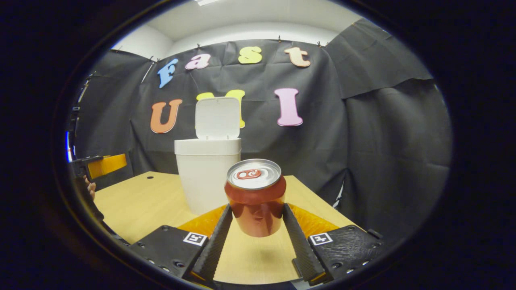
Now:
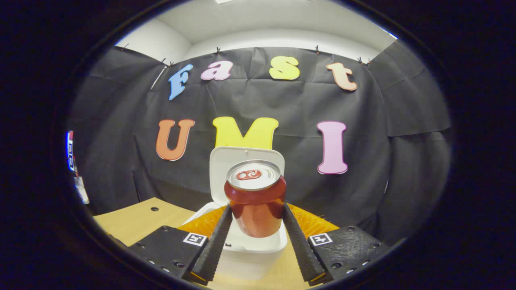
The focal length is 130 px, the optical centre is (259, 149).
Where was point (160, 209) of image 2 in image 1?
[155, 177]
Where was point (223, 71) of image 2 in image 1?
[203, 62]
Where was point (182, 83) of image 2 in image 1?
[170, 73]
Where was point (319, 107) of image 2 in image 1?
[276, 80]
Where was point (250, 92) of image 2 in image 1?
[223, 74]
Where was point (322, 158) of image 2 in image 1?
[280, 114]
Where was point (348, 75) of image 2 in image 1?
[303, 55]
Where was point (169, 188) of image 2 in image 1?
[162, 157]
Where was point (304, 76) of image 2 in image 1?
[266, 59]
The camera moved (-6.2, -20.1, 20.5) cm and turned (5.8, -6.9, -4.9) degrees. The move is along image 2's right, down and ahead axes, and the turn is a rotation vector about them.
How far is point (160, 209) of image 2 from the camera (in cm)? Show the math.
In image 1: (155, 177)
Lens distortion: too large to triangulate
Estimated depth ≈ 55.2 cm
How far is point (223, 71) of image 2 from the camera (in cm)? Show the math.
In image 1: (203, 62)
Lens distortion: too large to triangulate
Estimated depth ≈ 71.1 cm
